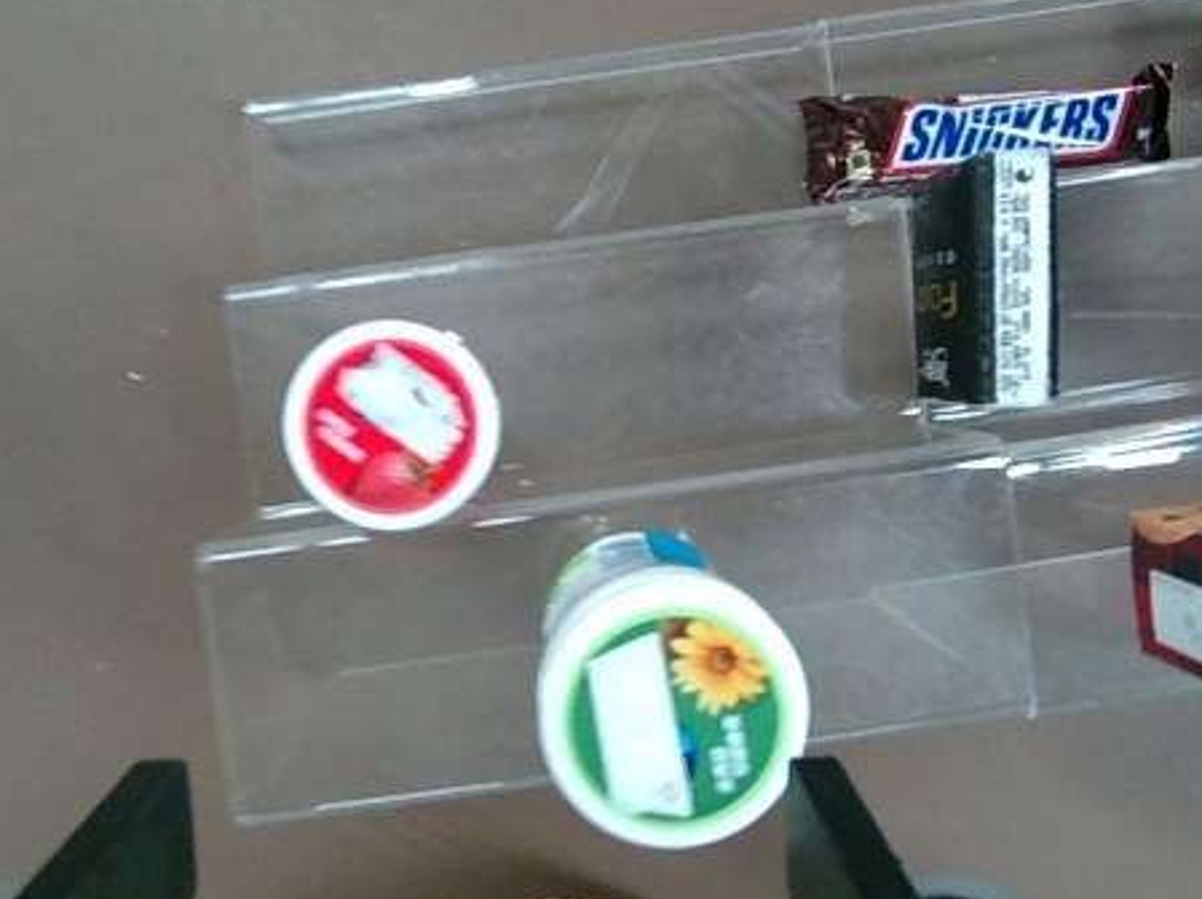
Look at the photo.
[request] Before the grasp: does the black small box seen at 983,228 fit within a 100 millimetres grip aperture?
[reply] Yes
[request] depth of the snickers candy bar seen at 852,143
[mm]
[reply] 398
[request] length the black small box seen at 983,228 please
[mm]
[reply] 71
